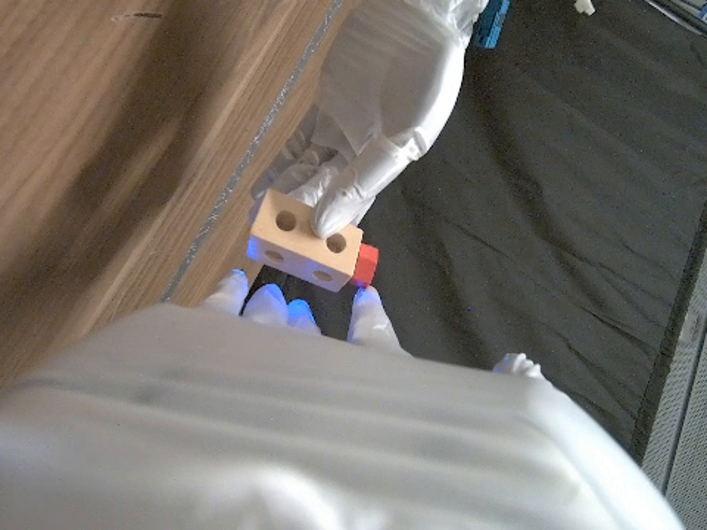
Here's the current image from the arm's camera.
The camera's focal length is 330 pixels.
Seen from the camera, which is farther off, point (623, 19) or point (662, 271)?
point (623, 19)
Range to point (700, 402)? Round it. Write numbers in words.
one hundred twenty centimetres
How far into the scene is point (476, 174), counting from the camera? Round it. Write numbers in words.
seventy-three centimetres
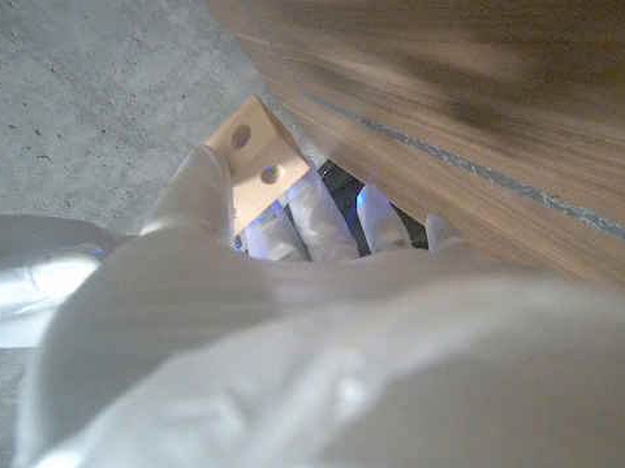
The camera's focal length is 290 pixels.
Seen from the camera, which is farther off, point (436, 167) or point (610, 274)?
point (436, 167)
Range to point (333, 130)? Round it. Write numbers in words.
fifty-four centimetres
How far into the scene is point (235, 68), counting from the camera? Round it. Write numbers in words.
sixty-seven centimetres
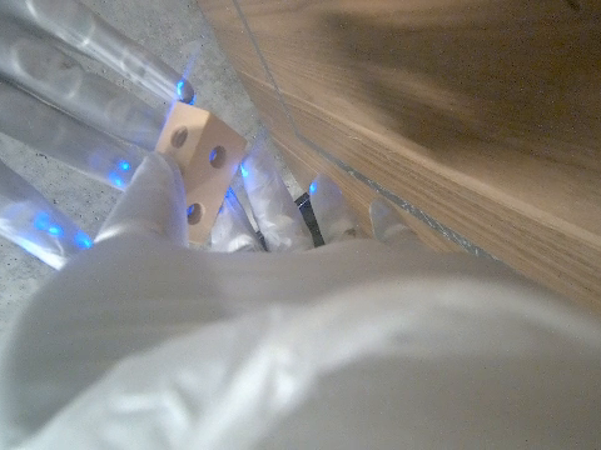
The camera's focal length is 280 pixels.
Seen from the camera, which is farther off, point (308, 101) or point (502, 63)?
point (308, 101)
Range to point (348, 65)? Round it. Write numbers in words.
twenty-four centimetres
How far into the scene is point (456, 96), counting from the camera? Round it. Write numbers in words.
seventeen centimetres
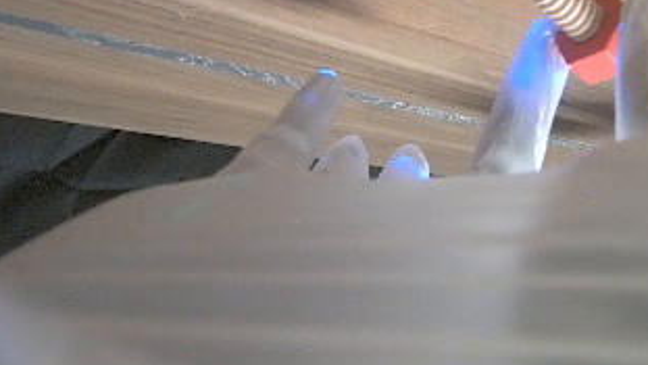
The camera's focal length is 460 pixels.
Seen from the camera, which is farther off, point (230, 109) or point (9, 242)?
point (9, 242)
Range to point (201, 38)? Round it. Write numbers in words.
twenty-nine centimetres
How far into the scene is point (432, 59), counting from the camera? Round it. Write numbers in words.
twenty-eight centimetres
